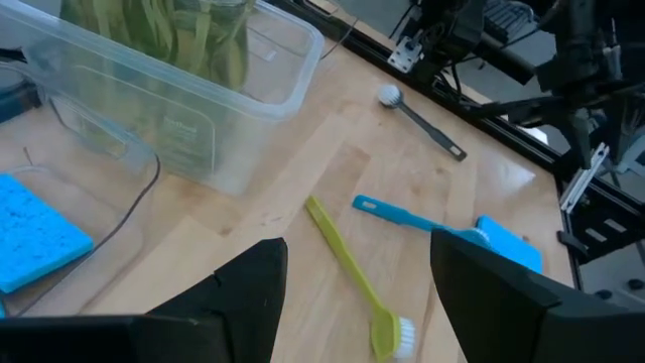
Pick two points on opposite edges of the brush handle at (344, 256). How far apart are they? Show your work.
Real size ≈ 14.9 cm
Edges: (308, 197), (377, 309)
Size in the image = √((377 - 308)² + (309 - 197)²) = 132 px
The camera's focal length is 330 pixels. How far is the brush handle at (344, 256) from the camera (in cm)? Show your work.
Depth = focal length · real size / size in the image = 330 · 14.9 / 132 = 37.2 cm
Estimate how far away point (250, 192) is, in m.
0.388
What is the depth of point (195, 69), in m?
0.290
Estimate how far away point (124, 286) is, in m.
0.277
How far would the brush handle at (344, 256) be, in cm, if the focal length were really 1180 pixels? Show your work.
Depth = focal length · real size / size in the image = 1180 · 14.9 / 132 = 133.2 cm
